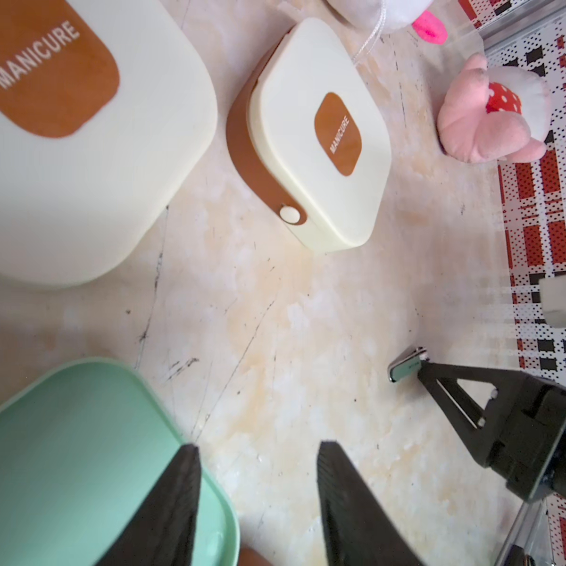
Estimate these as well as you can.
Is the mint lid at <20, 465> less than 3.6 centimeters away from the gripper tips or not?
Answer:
Nope
